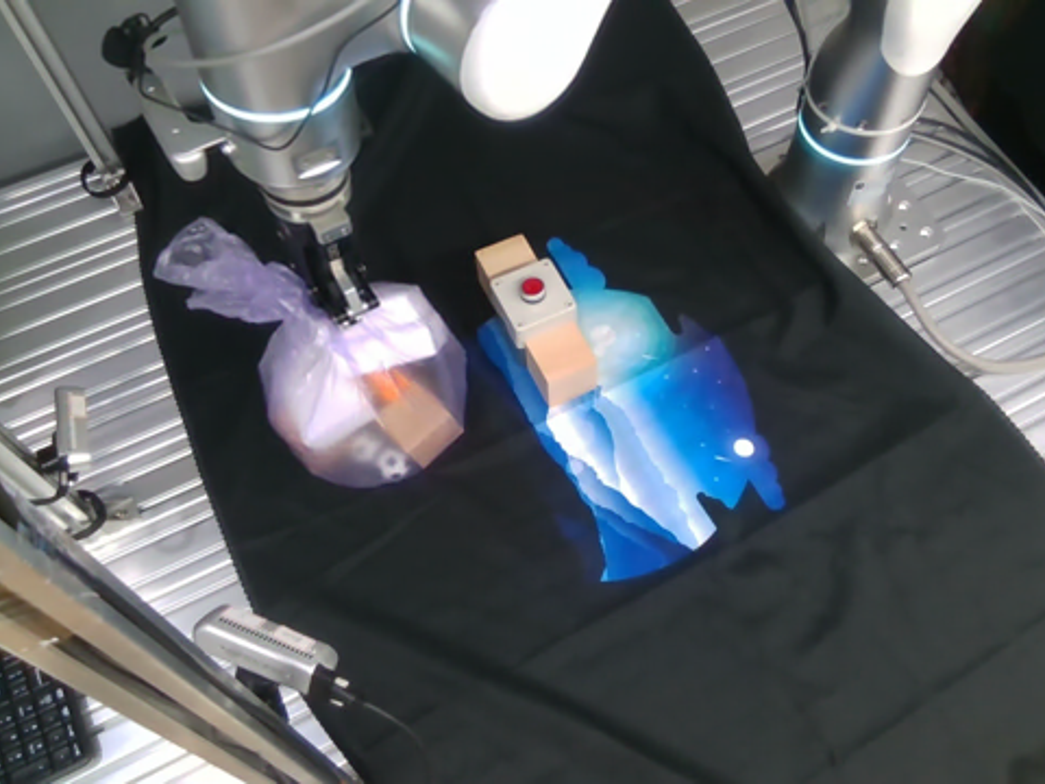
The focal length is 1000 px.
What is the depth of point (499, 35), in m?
0.598
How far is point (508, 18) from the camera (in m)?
0.596
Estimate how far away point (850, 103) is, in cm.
101.7
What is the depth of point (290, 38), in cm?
61.5
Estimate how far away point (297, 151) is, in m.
0.694
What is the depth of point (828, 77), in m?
1.018
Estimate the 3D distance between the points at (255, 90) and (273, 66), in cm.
2.4
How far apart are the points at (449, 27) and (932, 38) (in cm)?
52.5
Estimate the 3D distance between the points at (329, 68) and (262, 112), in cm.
5.3
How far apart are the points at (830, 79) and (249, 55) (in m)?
0.612
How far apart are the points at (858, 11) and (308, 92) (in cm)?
54.0
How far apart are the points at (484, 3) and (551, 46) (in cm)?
4.8
